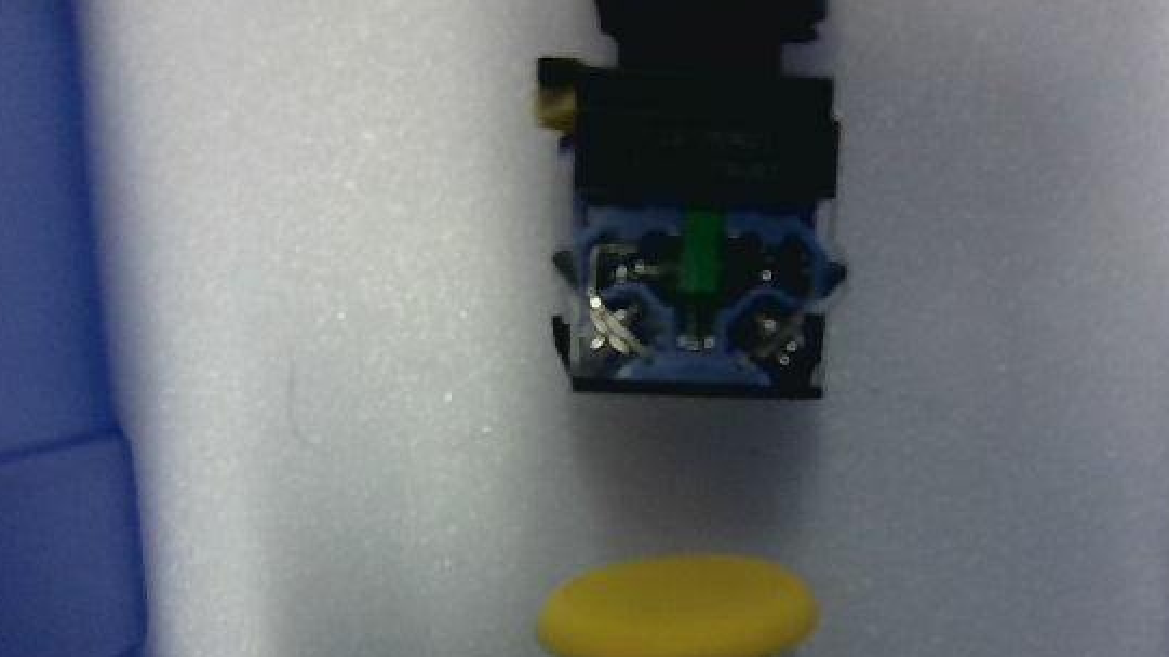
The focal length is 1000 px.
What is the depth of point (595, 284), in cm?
12.6
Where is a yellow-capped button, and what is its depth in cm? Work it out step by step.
Location: (677, 612)
Endpoints: (539, 615), (815, 615)
Span in pixels = 815 - 539 = 276 px
Physical span ≈ 4.2 cm
Distance = focal length * physical span / span in pixels = 1000 * 4.2 / 276 = 15.2 cm
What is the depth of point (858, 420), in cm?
15.8
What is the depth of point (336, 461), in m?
0.16
